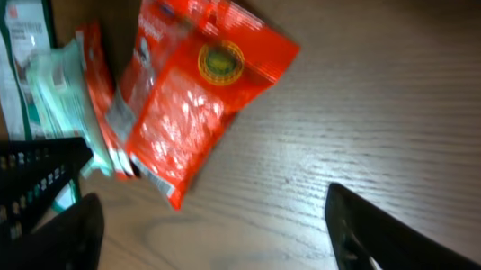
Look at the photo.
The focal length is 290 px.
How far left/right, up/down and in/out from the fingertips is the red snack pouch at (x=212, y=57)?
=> For the jaws to reach the red snack pouch at (x=212, y=57), they need to travel 0 centimeters right, 2 centimeters up and 11 centimeters forward.
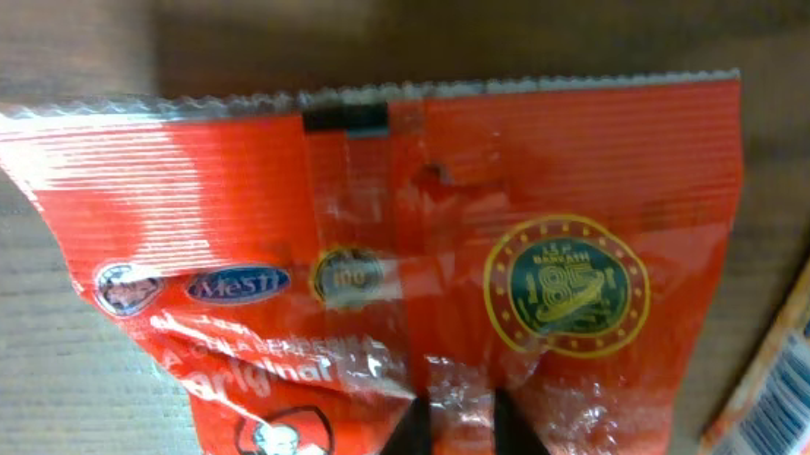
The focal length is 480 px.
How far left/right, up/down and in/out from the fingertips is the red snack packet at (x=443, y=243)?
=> For the jaws to reach the red snack packet at (x=443, y=243), they need to travel 0 centimeters left, 4 centimeters up and 0 centimeters forward.
